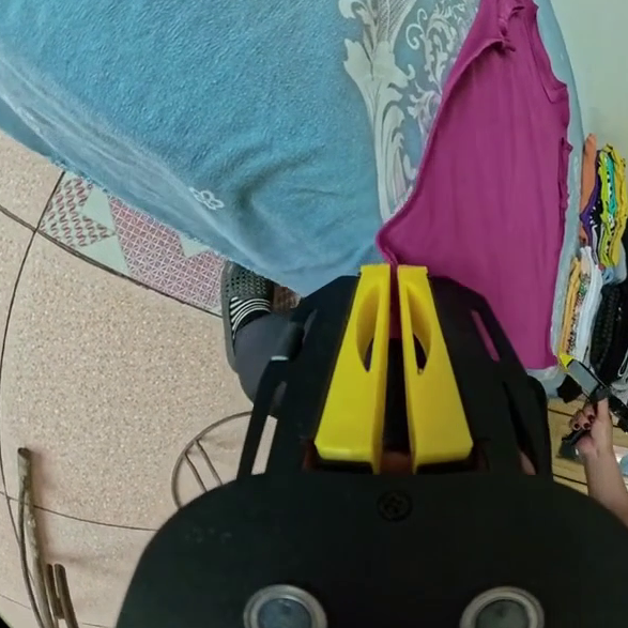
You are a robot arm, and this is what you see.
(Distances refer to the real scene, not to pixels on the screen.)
Euclidean the spot at pixel x=510, y=100–the spot at pixel x=458, y=66:
19.6 cm
the spot at pixel x=510, y=100 z distance from camera:
32.6 cm
camera range to the spot at pixel x=458, y=66:
22.9 cm
sensor-to-spot at pixel x=414, y=98 distance:
21.2 cm
the spot at pixel x=331, y=410/the spot at pixel x=575, y=258 farther from lens:
The spot at pixel x=575, y=258
